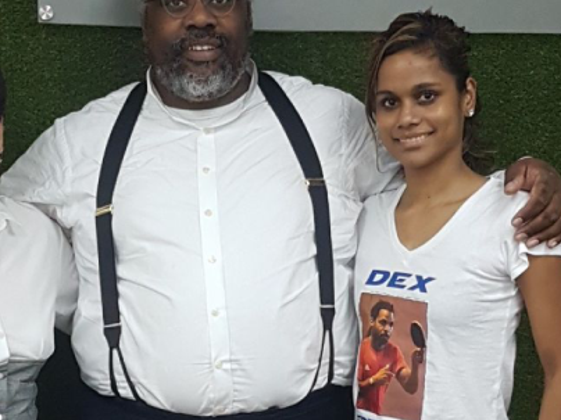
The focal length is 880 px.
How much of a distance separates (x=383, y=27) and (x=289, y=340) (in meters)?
0.79

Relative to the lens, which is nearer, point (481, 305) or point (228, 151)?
point (481, 305)

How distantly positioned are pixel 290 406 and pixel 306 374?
7cm

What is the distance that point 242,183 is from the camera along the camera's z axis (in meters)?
1.64

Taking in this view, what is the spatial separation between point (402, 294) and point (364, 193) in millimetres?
318

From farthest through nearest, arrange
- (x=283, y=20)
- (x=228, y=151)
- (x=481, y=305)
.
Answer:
(x=283, y=20) > (x=228, y=151) > (x=481, y=305)

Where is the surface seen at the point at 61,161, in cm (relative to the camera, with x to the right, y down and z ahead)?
(-42, -9, 168)

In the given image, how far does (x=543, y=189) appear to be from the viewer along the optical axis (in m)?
1.43

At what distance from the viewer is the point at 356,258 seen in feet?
5.27

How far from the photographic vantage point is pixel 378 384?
58.4 inches

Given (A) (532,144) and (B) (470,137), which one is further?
(A) (532,144)

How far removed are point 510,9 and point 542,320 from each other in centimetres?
88

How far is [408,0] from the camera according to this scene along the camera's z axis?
1.98m

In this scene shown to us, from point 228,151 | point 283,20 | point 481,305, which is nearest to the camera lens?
point 481,305

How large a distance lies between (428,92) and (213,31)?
1.46 feet

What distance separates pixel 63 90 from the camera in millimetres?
1956

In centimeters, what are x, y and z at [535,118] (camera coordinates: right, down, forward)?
(59, -21, 210)

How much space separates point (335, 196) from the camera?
1.65 metres

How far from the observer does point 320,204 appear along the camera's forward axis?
162 centimetres

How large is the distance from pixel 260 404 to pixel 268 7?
2.89 ft

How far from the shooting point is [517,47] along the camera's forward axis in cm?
207

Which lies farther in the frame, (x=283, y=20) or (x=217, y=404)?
(x=283, y=20)

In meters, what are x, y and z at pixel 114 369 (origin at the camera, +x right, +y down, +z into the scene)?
(-0.30, 0.29, 1.59)
